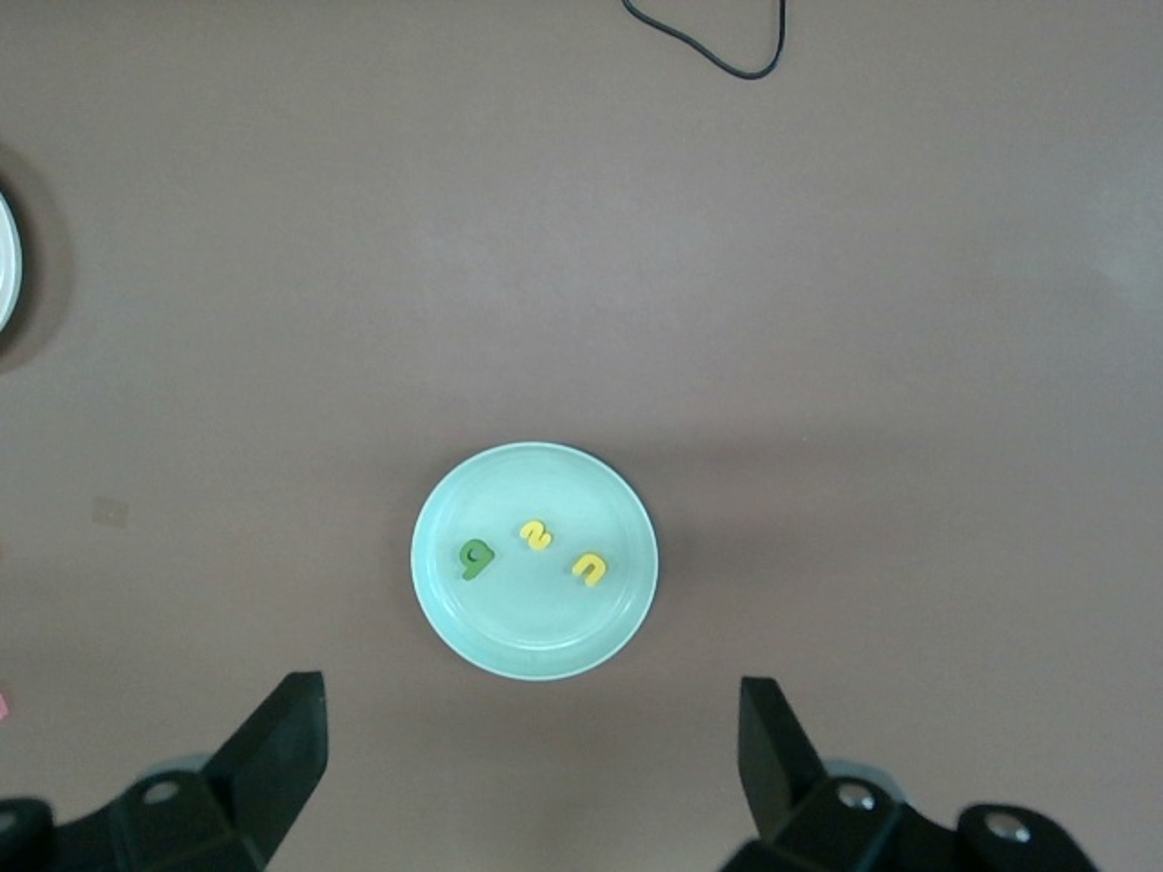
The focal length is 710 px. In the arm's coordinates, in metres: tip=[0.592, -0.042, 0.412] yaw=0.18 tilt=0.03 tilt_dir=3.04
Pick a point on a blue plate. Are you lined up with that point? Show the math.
Blue plate: at (522, 527)
Going straight down, the gripper lands at: (583, 460)
Error right in the picture ≈ -0.051 m
Error up in the picture ≈ -0.058 m
Picture right, in the arm's axes = (cos(yaw), sin(yaw)) = (cos(0.18), sin(0.18)) = (0.984, 0.179)
Picture up, in the arm's axes = (-sin(yaw), cos(yaw)) = (-0.179, 0.984)
Move = error right × picture right + error up × picture up = -0.051 × (0.984, 0.179) + (-0.058) × (-0.179, 0.984) = (-0.040, -0.066) m
Target = tip + move = (0.592, -0.042) + (-0.040, -0.066) = (0.552, -0.108) m
Length of the move = √((-0.040)² + (-0.066)²) = 0.077 m
Lined up (within 0.02 m)? 0.077 ≥ 0.02, so no
